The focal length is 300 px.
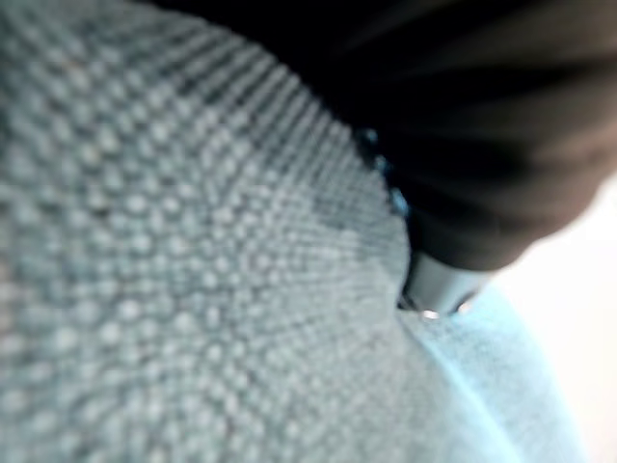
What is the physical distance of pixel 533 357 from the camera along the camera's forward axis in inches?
4.91

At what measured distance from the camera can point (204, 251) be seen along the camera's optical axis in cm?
4.7

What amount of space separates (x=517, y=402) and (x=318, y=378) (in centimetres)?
9.4

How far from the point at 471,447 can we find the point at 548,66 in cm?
9.8

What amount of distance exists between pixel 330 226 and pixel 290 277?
0.015 meters

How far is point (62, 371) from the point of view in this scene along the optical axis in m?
0.035

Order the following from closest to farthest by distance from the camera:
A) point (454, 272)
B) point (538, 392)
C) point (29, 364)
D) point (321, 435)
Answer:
1. point (29, 364)
2. point (321, 435)
3. point (454, 272)
4. point (538, 392)

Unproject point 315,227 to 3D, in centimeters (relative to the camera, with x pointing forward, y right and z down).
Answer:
(6.3, 0.0, -0.5)

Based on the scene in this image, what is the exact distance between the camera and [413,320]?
0.091m

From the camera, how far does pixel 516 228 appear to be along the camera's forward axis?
63mm

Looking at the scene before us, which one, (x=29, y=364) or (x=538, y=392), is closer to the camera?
(x=29, y=364)

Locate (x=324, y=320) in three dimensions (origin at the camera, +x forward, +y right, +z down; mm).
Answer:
(63, 2, 15)

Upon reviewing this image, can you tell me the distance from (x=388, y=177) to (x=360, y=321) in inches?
1.39

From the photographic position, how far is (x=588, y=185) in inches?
2.16

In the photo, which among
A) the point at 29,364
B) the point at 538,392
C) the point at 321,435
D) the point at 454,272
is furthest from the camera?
the point at 538,392

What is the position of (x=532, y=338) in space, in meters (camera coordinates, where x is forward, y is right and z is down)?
(0.134, 0.096, 0.040)

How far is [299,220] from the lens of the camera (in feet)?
0.197

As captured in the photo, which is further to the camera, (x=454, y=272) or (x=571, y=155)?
(x=454, y=272)

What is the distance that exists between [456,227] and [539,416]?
108 mm

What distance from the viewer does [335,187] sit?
6.7 cm

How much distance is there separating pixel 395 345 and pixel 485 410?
1.91 inches

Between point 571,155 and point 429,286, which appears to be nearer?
point 571,155

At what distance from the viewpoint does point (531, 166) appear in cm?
5.3
